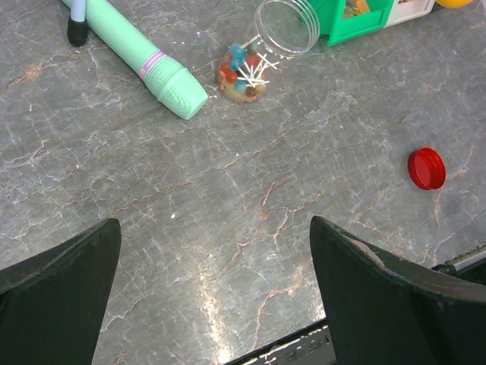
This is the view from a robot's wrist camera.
finger-to-mint green tube gap (cm):
21.9
